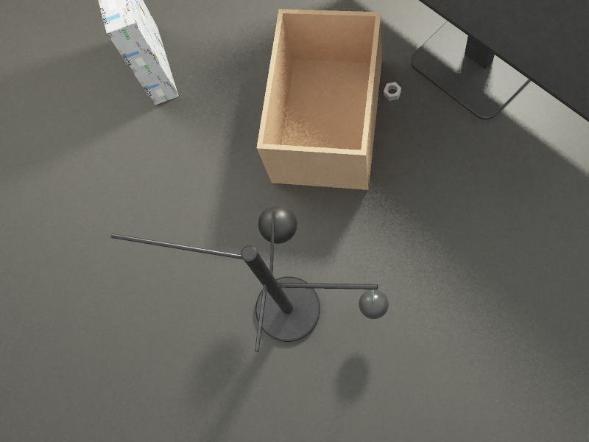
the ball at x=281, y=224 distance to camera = 1.12 m
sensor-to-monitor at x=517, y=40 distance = 1.23 m
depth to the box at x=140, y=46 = 1.30 m
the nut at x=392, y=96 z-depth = 1.41 m
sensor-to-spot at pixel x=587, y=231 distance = 1.28 m
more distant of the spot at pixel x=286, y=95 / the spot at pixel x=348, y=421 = the spot at pixel x=286, y=95
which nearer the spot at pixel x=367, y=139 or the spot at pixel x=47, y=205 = the spot at pixel x=367, y=139
